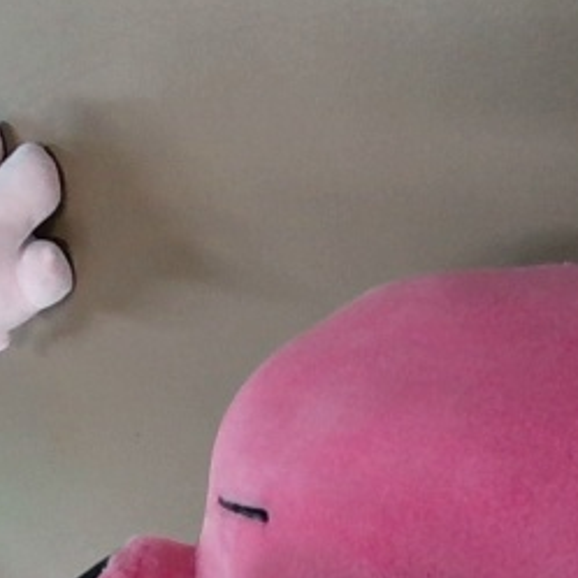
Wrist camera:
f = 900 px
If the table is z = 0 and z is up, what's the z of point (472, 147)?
0.0 centimetres
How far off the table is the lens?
28.3 centimetres
